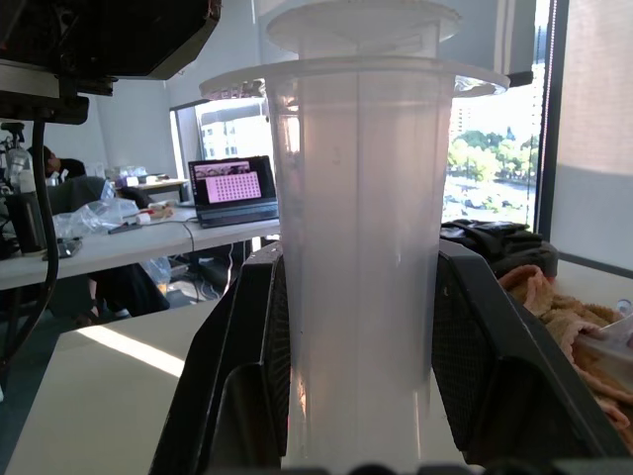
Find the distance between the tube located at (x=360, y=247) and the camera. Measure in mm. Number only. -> 75
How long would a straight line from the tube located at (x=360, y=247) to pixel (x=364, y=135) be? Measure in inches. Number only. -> 0.8
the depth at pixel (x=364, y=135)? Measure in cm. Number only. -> 6.9
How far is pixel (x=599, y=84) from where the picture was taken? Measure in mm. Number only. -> 807
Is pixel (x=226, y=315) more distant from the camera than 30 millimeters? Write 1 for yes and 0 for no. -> 1
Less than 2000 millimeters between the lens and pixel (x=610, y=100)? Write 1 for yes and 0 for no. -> 1
